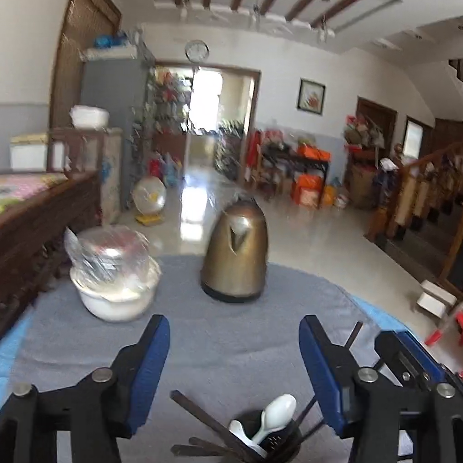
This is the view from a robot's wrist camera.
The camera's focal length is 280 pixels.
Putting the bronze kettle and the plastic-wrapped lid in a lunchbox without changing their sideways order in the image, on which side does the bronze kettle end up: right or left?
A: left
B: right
B
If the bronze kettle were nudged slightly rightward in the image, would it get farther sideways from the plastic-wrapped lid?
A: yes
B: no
A
